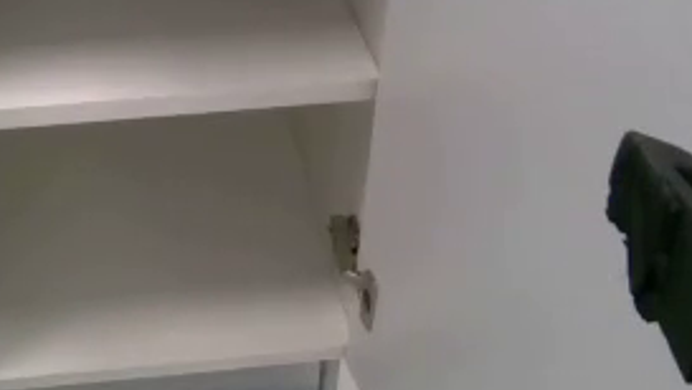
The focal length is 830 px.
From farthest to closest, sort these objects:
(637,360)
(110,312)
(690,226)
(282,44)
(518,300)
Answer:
(110,312) > (282,44) > (518,300) > (637,360) > (690,226)

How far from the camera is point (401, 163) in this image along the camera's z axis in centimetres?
56.9

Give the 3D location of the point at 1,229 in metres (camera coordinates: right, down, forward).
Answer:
(-0.342, 0.034, 0.774)

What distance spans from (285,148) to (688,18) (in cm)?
59.7

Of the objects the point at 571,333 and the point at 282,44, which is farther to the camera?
the point at 282,44

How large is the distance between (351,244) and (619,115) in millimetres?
372

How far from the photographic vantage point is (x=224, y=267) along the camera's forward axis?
0.77 metres

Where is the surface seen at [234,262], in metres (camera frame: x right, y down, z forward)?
(-0.109, 0.064, 0.774)

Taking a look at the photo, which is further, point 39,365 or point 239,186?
point 239,186

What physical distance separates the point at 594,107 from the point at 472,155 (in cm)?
11.6

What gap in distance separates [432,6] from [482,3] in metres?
0.06

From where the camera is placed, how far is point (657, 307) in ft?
0.39

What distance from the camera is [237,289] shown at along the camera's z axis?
0.76 metres

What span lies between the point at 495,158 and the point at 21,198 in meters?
0.54

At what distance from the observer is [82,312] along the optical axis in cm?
72.1

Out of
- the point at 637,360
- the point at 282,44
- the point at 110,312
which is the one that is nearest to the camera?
the point at 637,360

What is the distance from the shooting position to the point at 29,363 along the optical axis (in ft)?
2.24

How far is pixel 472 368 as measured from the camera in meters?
0.52

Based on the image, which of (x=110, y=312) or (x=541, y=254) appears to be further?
(x=110, y=312)

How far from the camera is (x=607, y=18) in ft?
1.13

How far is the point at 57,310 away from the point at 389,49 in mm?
390

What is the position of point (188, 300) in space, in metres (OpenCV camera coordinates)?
(-0.147, 0.097, 0.742)

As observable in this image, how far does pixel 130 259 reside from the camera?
0.76 m
